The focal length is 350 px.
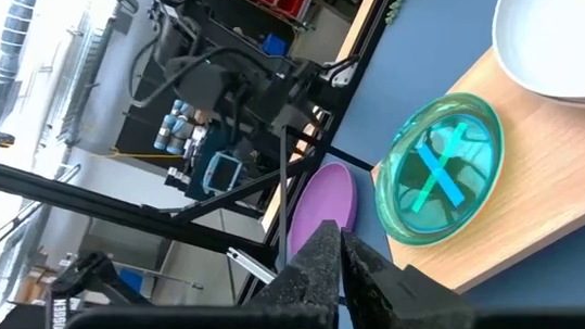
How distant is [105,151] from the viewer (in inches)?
165.96

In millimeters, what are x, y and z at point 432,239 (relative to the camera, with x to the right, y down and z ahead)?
(126, 67, 312)

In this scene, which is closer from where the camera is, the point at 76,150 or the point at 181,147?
the point at 181,147

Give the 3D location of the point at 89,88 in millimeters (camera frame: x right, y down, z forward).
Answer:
(-2280, -853, 3977)

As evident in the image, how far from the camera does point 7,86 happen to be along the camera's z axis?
3336 mm

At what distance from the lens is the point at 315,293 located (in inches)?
2.42

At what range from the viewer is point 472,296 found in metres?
0.32

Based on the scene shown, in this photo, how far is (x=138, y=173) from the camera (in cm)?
431.6

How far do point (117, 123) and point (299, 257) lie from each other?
4.61 meters

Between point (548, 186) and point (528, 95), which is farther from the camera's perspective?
point (528, 95)

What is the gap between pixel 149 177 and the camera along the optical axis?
171.00 inches

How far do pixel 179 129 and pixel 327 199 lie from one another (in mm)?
2238

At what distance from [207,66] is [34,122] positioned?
4113 mm

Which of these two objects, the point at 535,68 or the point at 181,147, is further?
the point at 181,147

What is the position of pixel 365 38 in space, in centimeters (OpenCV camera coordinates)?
(14.8, -25.5, 71.5)

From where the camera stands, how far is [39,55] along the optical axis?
349.2 centimetres

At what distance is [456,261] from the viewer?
0.969ft

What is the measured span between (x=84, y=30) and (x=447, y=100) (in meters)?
4.38

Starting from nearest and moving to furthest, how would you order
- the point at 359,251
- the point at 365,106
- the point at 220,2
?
the point at 359,251 → the point at 365,106 → the point at 220,2

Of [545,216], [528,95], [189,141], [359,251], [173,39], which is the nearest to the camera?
[359,251]

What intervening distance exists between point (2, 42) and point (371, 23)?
3.80 m

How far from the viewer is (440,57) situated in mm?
484

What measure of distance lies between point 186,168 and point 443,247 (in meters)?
2.73
